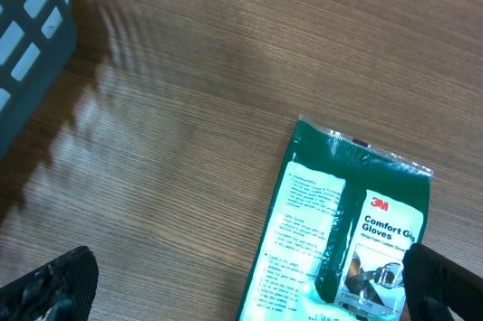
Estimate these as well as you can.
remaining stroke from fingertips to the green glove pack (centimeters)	12.3
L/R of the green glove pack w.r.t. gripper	right
